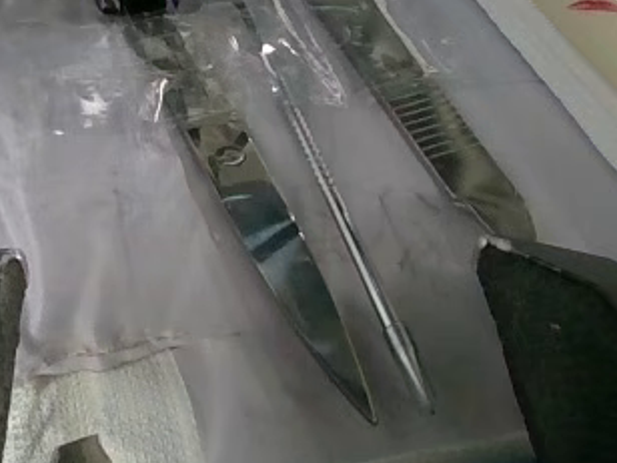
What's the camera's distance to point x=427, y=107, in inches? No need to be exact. 5 inches
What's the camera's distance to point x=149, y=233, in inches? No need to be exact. 4 inches
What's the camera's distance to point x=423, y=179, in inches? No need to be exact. 5 inches
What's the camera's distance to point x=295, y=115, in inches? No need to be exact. 5 inches
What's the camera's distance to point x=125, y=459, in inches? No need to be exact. 3 inches
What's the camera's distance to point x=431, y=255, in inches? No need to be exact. 4 inches
